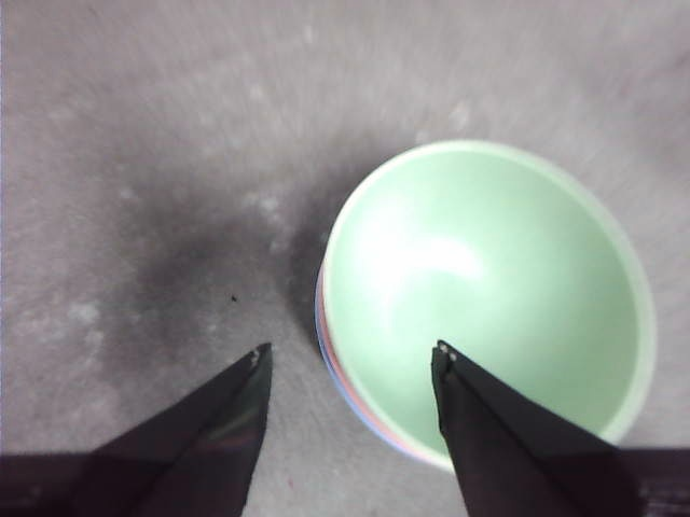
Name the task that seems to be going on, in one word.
Grasping
Could you tell me how far to the left or right the green bowl at pixel (x=485, y=292) is from the fingers, in centimetres? A rough figure will do.
Maybe 8 cm right.
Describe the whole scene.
A round, pale green container with a smooth interior rests on a mottled grey surface. Two dark gripper fingers reach in from the bottom edge, one of them overlapping the container's near rim. Light reflects softly inside the container, and the picture is slightly blurry.
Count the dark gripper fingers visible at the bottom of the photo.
Two fingers
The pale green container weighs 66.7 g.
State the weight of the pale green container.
The pale green container weighs 66.7 g.
